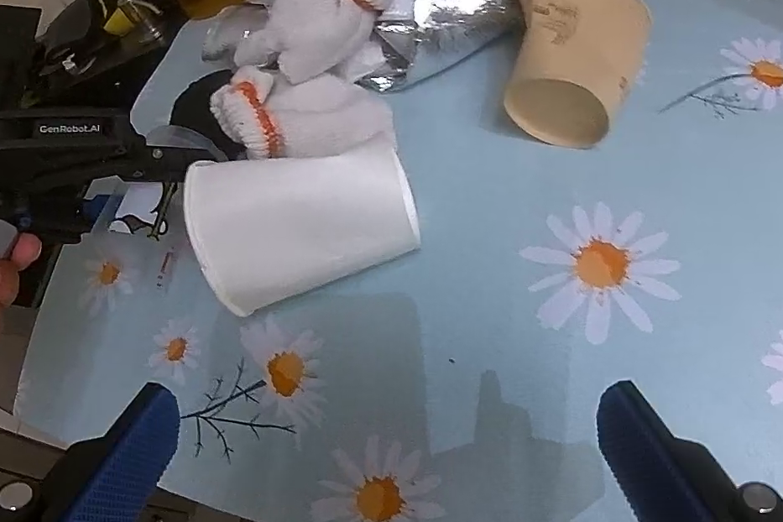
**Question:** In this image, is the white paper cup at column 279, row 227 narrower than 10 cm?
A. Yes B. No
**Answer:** A

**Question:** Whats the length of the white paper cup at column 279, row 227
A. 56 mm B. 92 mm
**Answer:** B

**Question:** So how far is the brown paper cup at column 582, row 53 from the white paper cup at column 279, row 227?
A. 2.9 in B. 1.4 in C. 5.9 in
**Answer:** C

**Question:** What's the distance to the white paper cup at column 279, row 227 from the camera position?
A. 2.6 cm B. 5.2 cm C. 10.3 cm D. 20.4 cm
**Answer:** D

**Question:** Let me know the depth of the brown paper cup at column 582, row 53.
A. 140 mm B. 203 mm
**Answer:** B

